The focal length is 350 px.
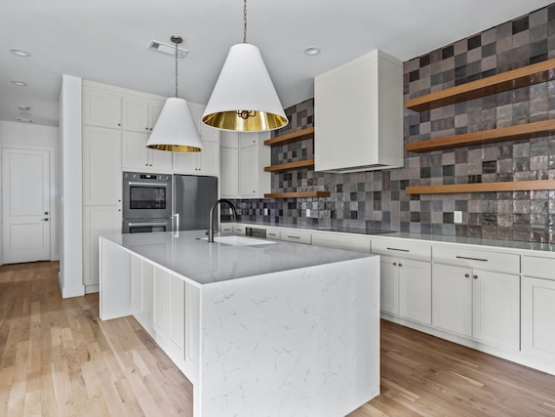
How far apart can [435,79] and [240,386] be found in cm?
326

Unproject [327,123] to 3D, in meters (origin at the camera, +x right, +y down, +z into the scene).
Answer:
(0.56, -0.96, 3.90)

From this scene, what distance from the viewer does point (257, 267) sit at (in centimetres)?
160

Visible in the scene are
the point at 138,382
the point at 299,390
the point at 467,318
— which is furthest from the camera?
the point at 467,318

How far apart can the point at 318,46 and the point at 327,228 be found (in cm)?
202

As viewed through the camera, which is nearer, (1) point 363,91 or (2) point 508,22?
(2) point 508,22

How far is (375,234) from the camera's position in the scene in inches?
131

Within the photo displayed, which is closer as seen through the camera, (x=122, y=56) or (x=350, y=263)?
(x=350, y=263)

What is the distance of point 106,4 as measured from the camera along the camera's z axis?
8.66ft

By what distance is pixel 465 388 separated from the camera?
2.08 m

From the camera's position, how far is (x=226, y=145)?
5.71m

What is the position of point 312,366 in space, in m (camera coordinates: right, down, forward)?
(0.17, 0.76, 1.66)

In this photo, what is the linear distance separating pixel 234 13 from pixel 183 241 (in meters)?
1.83

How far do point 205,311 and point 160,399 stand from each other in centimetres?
103

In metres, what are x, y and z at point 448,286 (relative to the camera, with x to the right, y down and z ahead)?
(1.34, 0.61, 2.71)

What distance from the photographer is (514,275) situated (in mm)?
2339

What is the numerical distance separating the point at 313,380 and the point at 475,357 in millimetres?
1502

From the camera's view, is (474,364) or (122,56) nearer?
(474,364)

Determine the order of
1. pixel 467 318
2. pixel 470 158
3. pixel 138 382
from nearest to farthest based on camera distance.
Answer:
pixel 138 382 → pixel 467 318 → pixel 470 158

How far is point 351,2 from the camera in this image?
2.61 m

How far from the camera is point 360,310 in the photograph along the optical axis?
1866 millimetres

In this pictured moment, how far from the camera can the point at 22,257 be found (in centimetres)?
647

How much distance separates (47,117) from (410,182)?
598 centimetres
